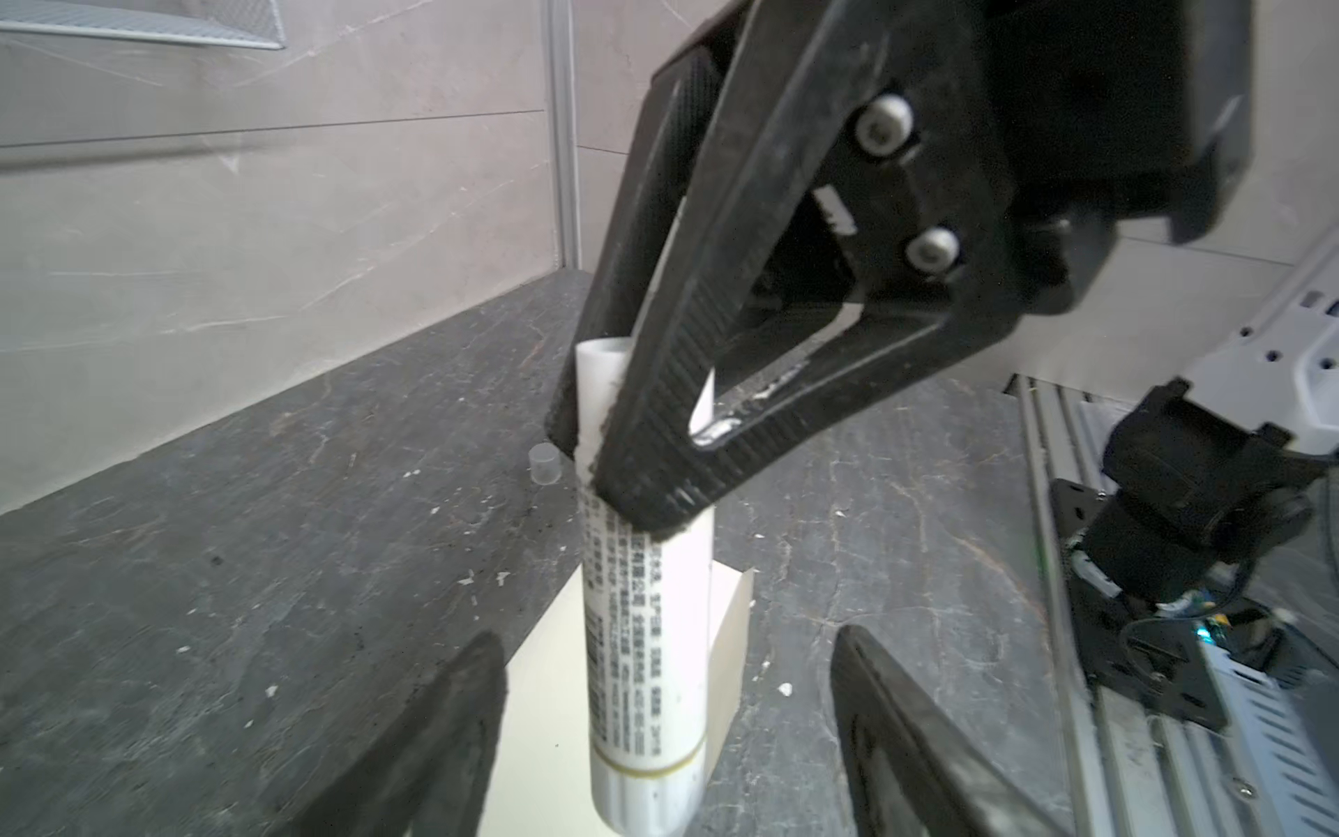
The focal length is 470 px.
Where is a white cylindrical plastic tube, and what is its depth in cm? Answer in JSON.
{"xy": [642, 579], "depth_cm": 7.8}
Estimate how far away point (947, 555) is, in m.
0.376
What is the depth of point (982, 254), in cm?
7.5
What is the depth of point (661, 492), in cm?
7.0
